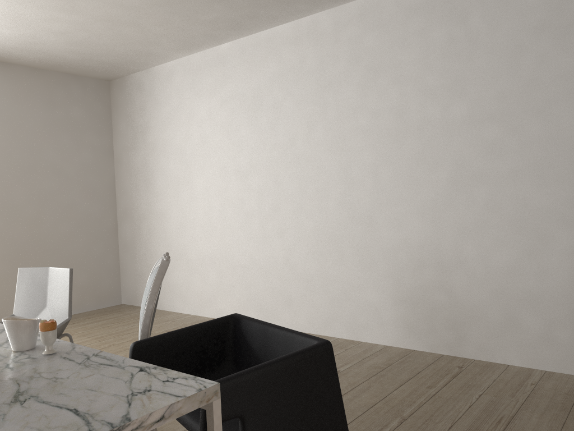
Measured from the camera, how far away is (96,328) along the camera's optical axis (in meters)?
4.27

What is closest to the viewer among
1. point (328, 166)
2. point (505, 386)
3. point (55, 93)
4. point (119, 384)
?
point (119, 384)

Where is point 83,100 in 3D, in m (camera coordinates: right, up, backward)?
(-2.06, 1.16, -5.04)

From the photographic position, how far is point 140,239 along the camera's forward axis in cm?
508

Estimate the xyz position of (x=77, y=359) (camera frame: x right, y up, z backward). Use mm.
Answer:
(-610, -418, -1446)

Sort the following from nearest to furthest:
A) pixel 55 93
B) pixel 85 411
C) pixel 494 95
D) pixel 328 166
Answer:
pixel 85 411 → pixel 494 95 → pixel 328 166 → pixel 55 93

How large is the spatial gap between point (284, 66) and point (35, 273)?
91.4 inches

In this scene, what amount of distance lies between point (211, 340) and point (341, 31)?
2.51 meters

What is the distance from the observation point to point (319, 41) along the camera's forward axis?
3621mm

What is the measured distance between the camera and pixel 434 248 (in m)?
3.16

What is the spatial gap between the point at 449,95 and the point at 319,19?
1170 millimetres

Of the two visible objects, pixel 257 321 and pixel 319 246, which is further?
pixel 319 246

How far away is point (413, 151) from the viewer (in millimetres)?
3214

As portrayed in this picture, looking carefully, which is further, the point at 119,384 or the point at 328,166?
the point at 328,166

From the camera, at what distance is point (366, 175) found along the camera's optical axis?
11.3 ft

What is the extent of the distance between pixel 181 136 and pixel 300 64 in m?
1.44

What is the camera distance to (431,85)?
3121 mm

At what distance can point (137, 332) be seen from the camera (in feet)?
13.4

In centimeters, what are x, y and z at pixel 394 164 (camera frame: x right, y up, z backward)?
(72, 34, -330)

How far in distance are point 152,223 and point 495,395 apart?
3.53 meters

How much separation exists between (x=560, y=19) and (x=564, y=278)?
139cm

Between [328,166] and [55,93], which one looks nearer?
[328,166]

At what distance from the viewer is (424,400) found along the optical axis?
246 cm
